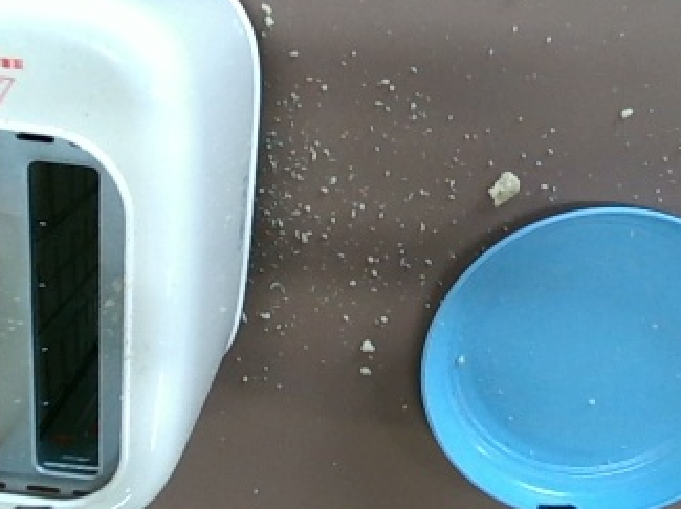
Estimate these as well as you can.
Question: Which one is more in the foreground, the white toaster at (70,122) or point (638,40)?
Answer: The white toaster at (70,122)

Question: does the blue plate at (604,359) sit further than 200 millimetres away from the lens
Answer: Yep

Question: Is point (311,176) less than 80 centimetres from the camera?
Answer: Yep

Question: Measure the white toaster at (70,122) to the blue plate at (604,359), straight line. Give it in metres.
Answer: 0.332 metres

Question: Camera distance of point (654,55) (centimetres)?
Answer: 41.1 centimetres

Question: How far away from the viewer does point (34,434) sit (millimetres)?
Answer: 324 millimetres

